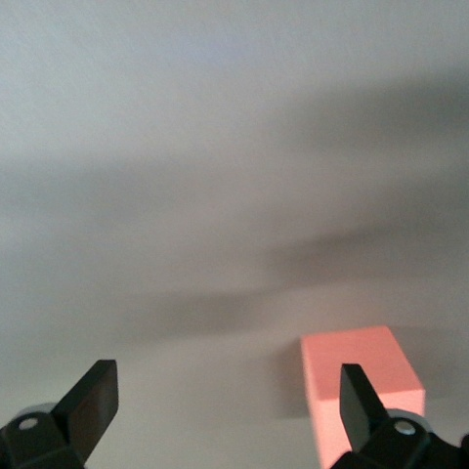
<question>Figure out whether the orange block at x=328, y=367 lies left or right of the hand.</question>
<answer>Right</answer>
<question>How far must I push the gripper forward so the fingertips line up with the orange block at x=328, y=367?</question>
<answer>5.7 centimetres</answer>
